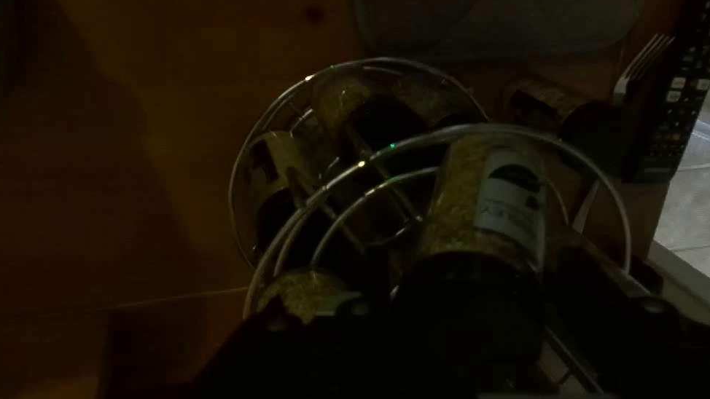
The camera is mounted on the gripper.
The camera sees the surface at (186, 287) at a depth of 385 mm.
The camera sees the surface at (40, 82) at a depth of 305 mm.
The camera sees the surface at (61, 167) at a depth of 328 mm.
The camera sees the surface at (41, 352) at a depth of 343 mm.
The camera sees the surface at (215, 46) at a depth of 318 mm.
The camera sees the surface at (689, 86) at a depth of 384 mm.
